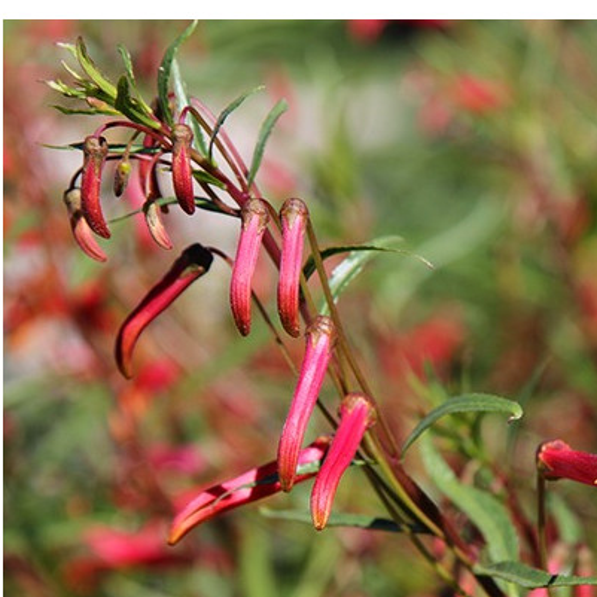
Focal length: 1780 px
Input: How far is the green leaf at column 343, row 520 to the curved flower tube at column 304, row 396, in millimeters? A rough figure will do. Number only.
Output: 44
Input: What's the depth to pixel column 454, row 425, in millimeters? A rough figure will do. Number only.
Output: 418
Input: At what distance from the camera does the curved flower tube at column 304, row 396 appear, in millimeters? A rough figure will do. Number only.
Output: 331
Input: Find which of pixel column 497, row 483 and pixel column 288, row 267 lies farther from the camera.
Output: pixel column 497, row 483
